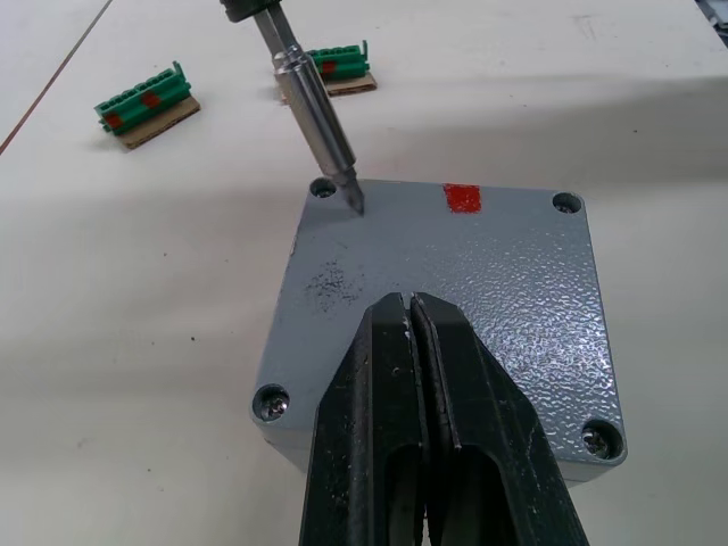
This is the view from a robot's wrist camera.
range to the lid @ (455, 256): 112 mm
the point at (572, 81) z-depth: 244 mm
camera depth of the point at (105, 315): 170 mm
